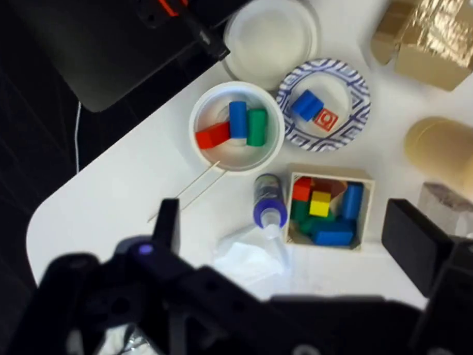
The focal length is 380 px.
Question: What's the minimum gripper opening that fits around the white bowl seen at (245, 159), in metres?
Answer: 0.159

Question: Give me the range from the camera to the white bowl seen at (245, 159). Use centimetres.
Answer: 66.6

